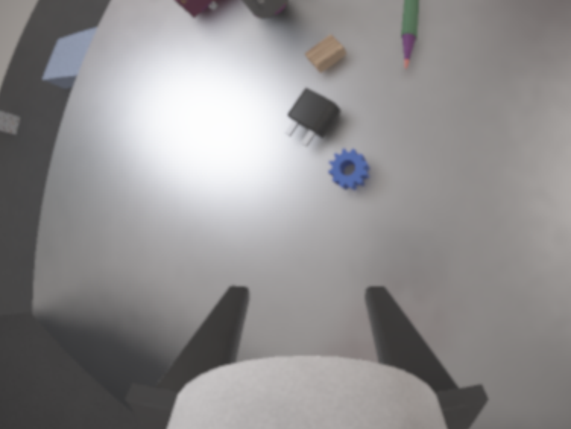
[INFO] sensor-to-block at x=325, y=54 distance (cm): 31.3
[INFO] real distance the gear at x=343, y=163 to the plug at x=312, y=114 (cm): 5.7
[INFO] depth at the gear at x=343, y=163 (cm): 30.3
